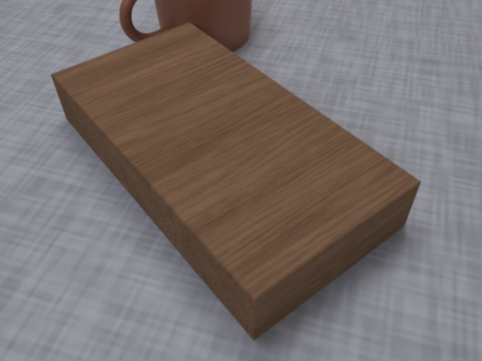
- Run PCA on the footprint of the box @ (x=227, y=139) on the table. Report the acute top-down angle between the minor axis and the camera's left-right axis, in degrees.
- 37 deg
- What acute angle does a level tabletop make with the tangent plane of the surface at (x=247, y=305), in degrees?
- 90 deg
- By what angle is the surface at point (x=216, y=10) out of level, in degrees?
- 88 deg
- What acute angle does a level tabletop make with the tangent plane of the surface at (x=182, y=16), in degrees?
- 88 deg
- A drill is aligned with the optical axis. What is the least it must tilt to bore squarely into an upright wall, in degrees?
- 46 deg
